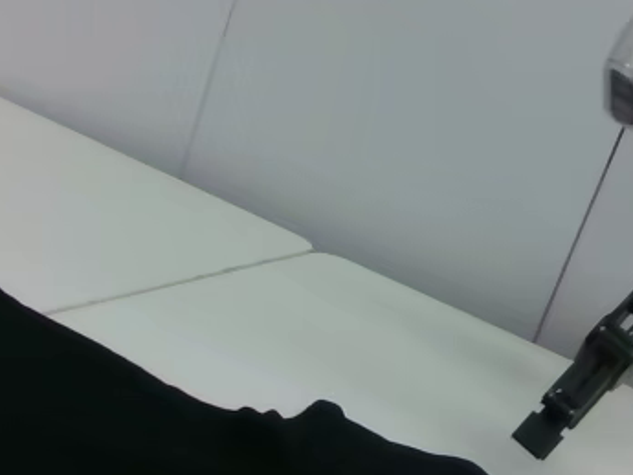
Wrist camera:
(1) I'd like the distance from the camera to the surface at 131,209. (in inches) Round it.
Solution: ~36 inches
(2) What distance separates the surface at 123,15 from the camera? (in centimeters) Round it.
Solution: ~105 centimeters
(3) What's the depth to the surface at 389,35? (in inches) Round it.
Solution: ~38 inches
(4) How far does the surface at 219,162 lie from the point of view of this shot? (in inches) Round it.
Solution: ~41 inches
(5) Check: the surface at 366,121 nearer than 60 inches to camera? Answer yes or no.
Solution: yes
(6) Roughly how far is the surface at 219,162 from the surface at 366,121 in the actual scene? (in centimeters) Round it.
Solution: ~15 centimeters
